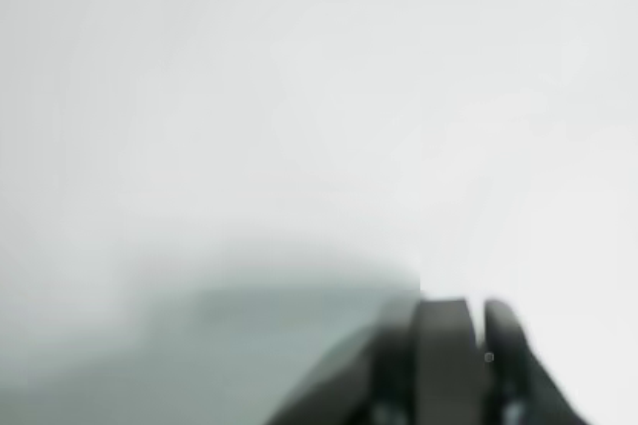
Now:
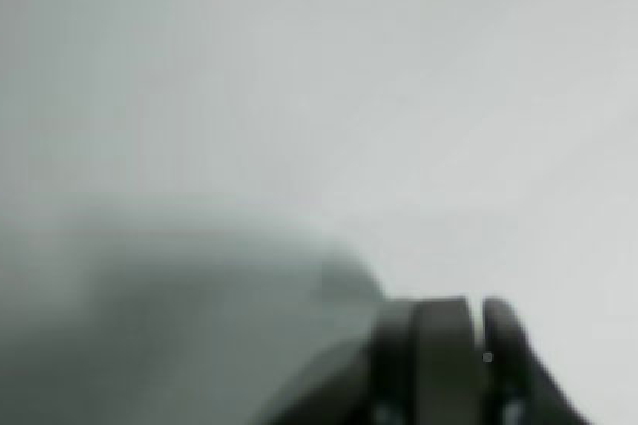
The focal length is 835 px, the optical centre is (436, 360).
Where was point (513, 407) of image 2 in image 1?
on the gripper
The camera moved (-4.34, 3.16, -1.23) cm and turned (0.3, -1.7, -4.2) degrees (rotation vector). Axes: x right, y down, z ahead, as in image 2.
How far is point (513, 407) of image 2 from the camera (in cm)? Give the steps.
Match in image 1: it moves with the camera, so can't triangulate
Depth ≈ 9.5 cm
